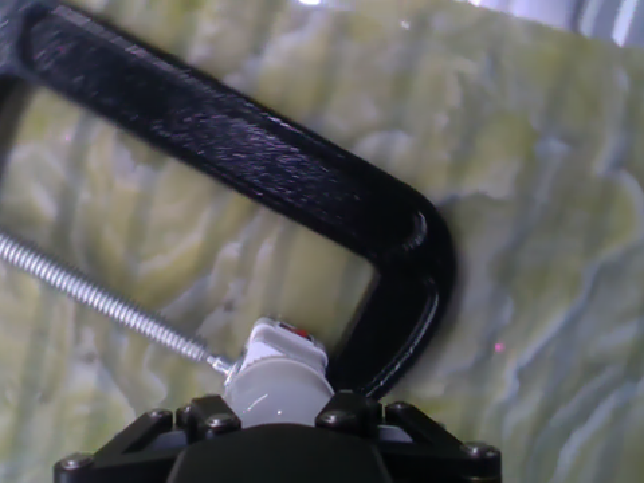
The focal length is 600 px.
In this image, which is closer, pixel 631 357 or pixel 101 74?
pixel 101 74

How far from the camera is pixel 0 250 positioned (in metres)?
0.30

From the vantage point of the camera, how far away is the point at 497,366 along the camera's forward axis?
33.6 cm

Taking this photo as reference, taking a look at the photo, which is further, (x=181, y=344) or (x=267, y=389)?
(x=181, y=344)

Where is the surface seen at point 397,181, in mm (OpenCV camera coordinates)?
(39, -31, 315)

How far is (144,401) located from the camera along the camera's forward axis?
0.33 m

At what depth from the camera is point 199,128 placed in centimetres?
30.6

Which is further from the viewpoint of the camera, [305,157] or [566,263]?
[566,263]

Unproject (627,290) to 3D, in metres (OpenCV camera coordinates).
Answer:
(0.163, 0.026, 0.336)

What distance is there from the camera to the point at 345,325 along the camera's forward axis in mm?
332

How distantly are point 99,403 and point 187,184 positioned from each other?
130mm

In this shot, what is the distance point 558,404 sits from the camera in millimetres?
339

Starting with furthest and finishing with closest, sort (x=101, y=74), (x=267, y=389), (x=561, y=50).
1. (x=561, y=50)
2. (x=101, y=74)
3. (x=267, y=389)

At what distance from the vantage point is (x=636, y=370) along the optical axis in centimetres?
33.9

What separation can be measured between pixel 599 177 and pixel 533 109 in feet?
0.17

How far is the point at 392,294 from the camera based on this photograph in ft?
1.04

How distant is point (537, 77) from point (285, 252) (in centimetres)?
16.2

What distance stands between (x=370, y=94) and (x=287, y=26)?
2.22 inches

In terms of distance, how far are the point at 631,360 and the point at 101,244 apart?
0.29 meters

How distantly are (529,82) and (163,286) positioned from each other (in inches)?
8.78

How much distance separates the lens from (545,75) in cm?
32.5

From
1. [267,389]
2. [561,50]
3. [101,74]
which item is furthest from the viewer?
[561,50]

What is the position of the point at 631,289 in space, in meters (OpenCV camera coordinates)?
(0.165, 0.025, 0.336)
